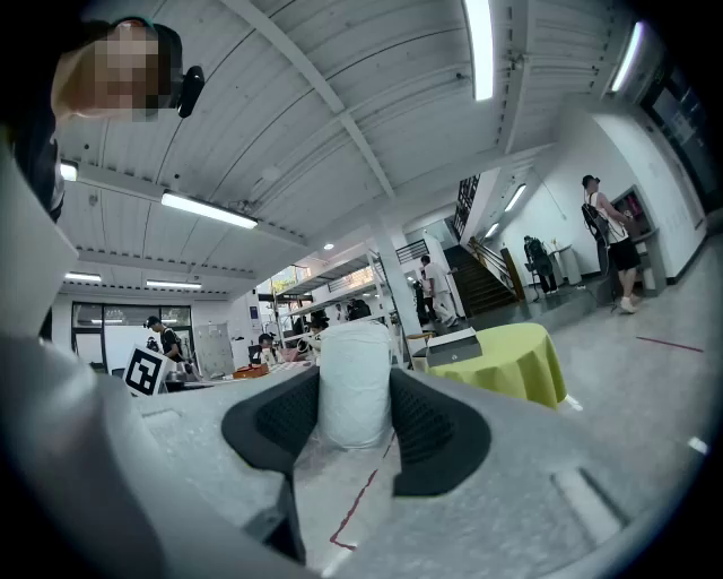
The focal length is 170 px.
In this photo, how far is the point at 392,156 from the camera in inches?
75.90

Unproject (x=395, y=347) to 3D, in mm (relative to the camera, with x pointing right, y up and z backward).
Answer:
(449, -739, -1949)

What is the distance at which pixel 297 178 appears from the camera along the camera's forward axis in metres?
1.898

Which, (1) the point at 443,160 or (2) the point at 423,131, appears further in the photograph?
(1) the point at 443,160

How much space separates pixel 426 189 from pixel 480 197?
1978 millimetres

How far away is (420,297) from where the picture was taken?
10.408 feet

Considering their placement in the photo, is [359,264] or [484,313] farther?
[484,313]

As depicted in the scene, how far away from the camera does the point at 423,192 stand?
2.432 metres

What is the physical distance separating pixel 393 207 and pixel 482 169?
5.250ft

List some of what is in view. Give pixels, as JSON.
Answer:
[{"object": "grey open box", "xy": [452, 348]}]

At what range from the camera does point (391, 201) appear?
261.1cm

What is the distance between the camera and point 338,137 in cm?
150.0

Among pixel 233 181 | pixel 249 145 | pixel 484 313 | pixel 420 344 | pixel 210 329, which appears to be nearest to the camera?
pixel 249 145

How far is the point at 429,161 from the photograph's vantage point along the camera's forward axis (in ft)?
6.850

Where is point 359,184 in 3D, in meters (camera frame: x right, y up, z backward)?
(0.022, 1.513, -2.341)

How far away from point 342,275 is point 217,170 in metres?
2.363

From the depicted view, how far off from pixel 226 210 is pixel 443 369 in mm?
2348

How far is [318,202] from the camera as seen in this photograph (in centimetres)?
248.3
